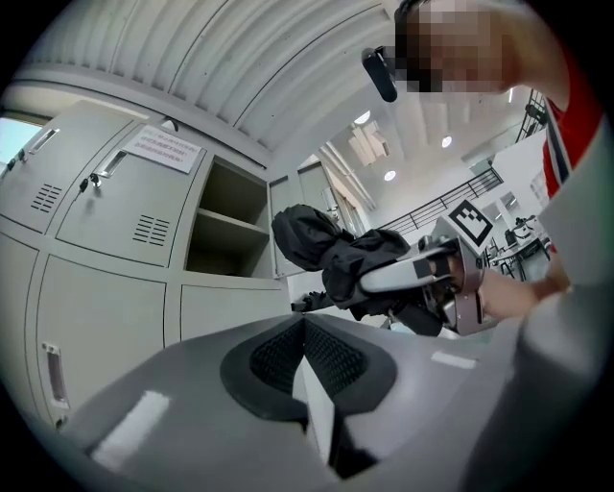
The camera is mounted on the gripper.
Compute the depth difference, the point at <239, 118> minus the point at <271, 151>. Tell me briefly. Estimated -40.5 centimetres.
